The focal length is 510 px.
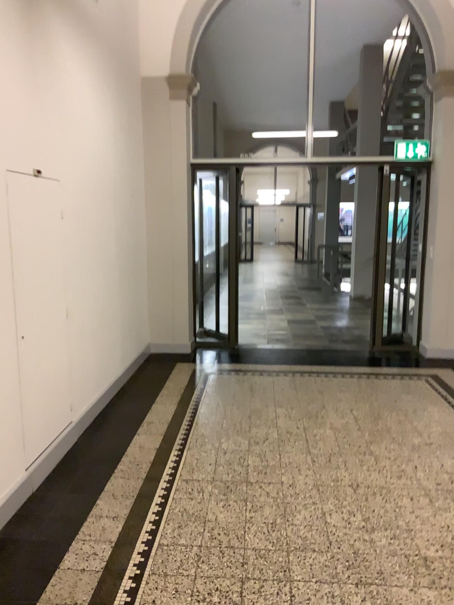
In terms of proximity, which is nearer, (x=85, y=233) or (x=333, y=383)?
(x=85, y=233)

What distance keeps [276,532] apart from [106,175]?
3091mm

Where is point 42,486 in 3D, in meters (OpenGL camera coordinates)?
(-1.02, -1.06, -2.81)

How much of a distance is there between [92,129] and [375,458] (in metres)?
3.08

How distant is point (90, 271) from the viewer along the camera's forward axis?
3.76 metres

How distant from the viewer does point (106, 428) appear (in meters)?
3.61

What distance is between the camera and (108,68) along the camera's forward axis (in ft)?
14.1

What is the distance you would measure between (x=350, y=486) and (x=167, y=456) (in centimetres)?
111

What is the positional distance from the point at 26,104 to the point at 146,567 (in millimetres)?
2385

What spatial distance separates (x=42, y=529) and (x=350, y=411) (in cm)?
235

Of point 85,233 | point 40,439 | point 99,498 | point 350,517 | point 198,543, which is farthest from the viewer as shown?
point 85,233

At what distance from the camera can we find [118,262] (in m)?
4.62

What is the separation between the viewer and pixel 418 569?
7.07 feet

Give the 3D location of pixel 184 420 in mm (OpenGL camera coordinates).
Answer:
(-304, -914, -3699)

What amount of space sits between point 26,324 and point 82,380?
1.02 m

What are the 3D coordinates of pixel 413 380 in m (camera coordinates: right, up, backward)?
(1.68, -0.76, -4.53)

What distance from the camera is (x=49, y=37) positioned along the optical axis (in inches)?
120

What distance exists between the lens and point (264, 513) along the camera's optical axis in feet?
8.39

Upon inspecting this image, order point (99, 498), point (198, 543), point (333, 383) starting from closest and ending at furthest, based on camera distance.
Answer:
1. point (198, 543)
2. point (99, 498)
3. point (333, 383)

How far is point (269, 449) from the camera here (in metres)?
3.26

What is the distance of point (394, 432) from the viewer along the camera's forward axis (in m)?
3.48
